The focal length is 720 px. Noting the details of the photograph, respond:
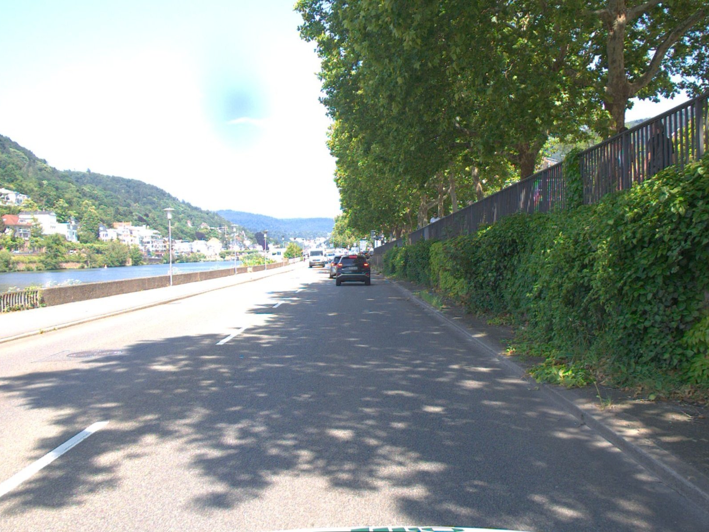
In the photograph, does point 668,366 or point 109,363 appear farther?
point 109,363

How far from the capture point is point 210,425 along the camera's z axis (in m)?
6.48

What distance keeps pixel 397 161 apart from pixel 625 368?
19952 millimetres

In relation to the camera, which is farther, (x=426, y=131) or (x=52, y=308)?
(x=426, y=131)

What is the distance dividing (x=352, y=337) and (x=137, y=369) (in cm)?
457

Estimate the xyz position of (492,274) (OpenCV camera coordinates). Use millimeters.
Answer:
(2860, 168, 14723)

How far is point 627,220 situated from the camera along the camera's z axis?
7368 millimetres

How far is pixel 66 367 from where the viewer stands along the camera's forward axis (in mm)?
10451

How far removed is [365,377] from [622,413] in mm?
3481

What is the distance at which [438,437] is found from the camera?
241 inches

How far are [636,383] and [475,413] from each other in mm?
1721

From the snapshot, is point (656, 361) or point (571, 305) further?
point (571, 305)

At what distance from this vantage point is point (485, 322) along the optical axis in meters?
14.8

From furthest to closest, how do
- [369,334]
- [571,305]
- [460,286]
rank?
[460,286]
[369,334]
[571,305]

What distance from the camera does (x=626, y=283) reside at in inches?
298

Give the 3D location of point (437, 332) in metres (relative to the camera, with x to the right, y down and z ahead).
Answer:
(1.66, 1.26, 14.25)

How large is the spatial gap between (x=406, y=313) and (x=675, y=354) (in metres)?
12.3

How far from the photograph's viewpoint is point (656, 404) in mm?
6639

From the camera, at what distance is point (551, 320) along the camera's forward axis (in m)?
11.0

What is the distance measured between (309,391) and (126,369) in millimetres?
3145

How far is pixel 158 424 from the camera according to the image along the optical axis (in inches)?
258

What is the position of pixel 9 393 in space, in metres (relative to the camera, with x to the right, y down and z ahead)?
(-4.07, 1.43, 8.52)

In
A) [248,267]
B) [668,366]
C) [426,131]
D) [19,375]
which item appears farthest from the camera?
[248,267]
